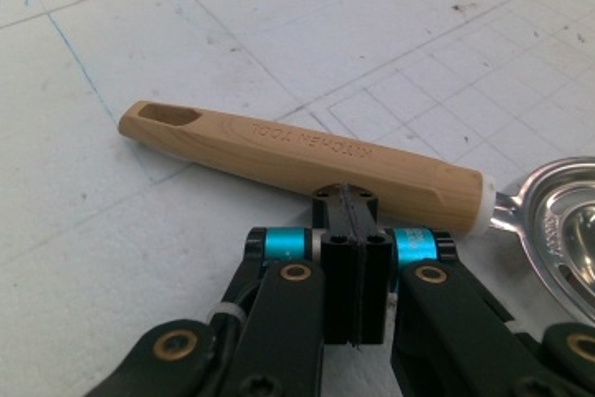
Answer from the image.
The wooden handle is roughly 1.8 cm across.
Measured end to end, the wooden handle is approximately 12.5 cm.
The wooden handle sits 9.3 cm from the camera.
